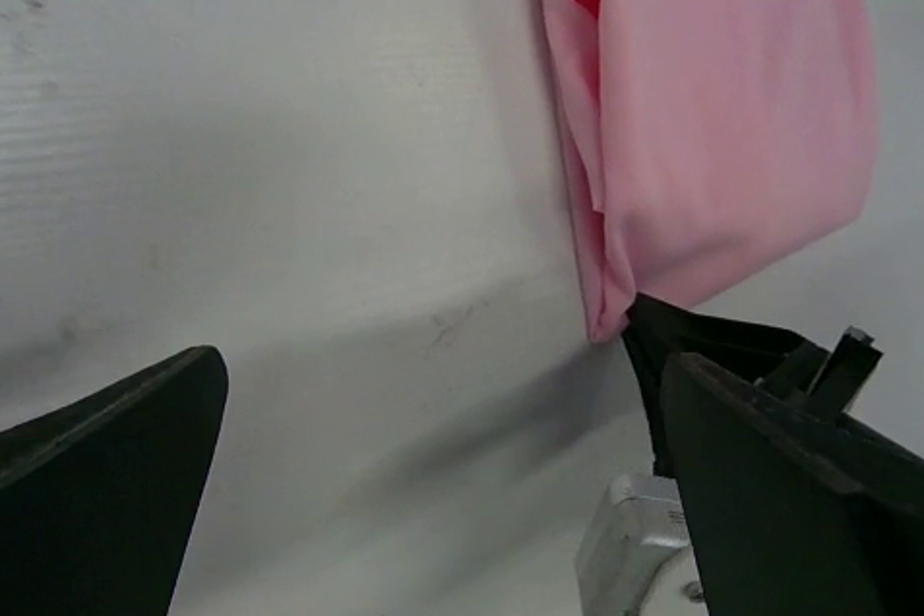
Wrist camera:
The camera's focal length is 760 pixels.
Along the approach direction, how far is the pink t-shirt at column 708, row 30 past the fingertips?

Something like 0.209 m.

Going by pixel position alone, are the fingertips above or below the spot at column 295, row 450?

The fingertips appear above the spot at column 295, row 450 in the photo.

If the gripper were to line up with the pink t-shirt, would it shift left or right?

The pink t-shirt? right.

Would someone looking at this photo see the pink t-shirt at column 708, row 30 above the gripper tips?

Yes.

